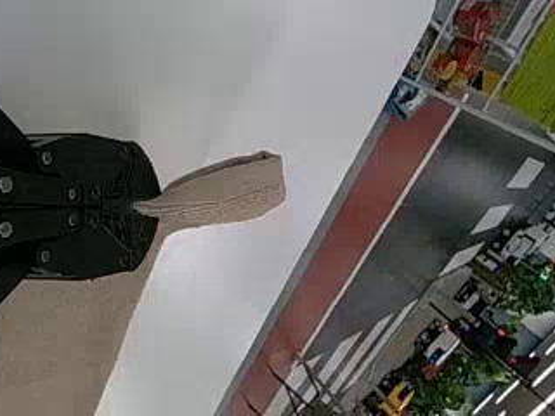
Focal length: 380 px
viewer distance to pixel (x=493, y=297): 799.2 centimetres
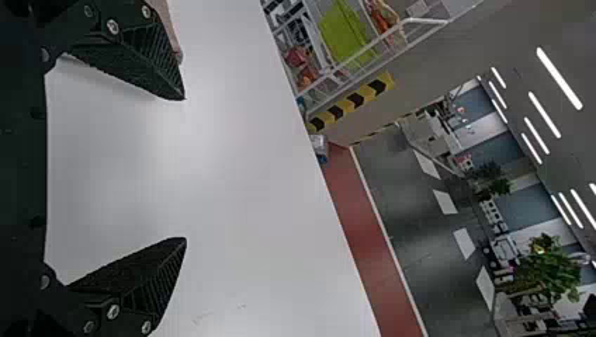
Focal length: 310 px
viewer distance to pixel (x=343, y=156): 320.2 centimetres
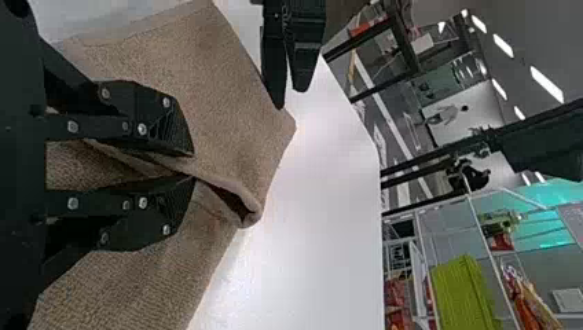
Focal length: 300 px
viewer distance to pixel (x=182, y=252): 19.7 centimetres
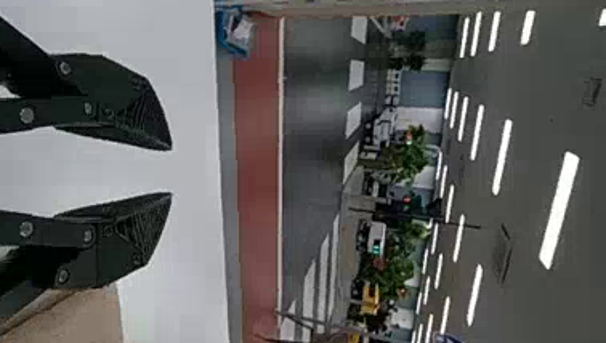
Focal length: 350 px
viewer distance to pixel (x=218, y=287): 57.0 centimetres
